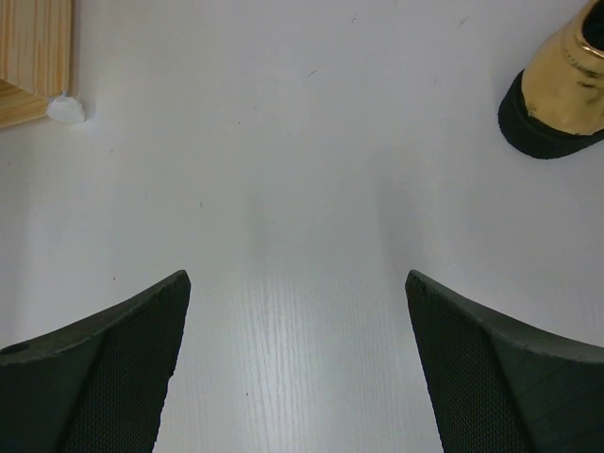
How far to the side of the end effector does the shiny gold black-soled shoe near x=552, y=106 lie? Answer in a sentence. With respect to the gripper tips, the lateral displacement of the shiny gold black-soled shoe near x=552, y=106 is 16.2 cm to the right.
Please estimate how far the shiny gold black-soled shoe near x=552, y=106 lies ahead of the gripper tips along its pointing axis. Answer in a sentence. In the gripper's forward direction, the gap from the tips to the shiny gold black-soled shoe near x=552, y=106 measures 12.5 cm.
